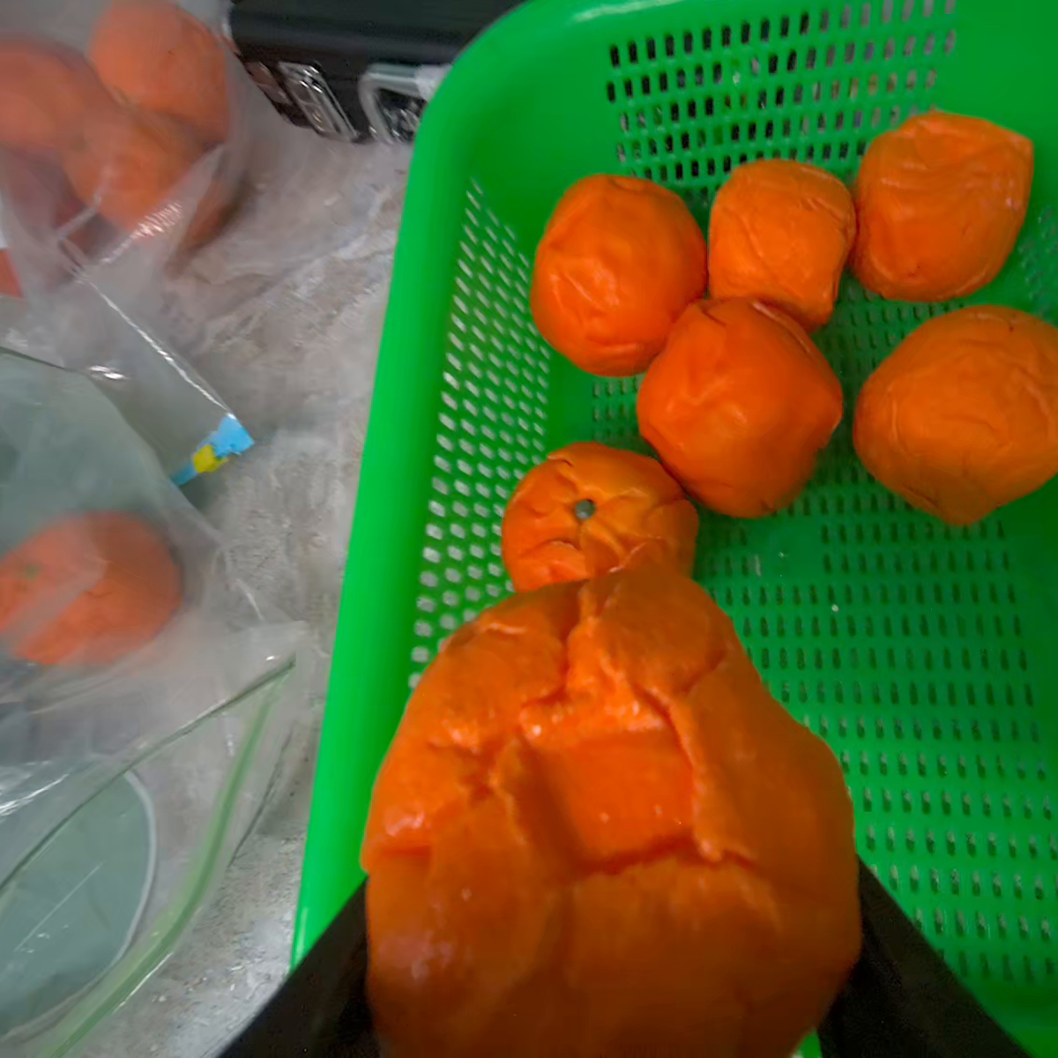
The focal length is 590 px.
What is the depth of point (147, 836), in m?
0.26
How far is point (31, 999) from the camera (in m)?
0.25
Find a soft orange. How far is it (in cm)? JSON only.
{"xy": [612, 839], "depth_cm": 6.9}
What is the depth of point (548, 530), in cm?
20.0
